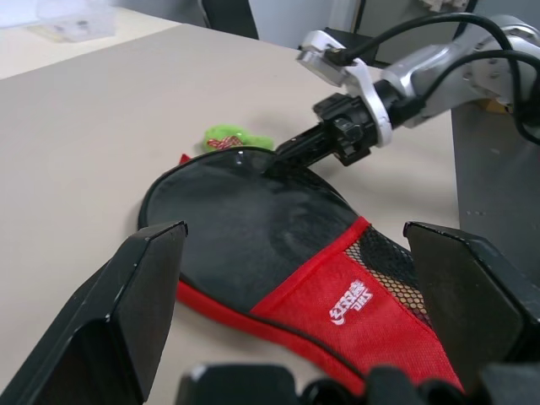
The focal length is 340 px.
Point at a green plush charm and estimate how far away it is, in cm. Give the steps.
Position in the image: (222, 137)
Endpoints: (204, 138), (266, 136)
Size in the image = √((266 - 204)² + (138 - 136)²) = 62 px
Real size ≈ 7.3 cm
Depth = focal length · real size / size in the image = 340 · 7.3 / 62 = 40.0 cm
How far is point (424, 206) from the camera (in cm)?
32.3
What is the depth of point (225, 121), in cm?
42.7
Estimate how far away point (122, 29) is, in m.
0.736
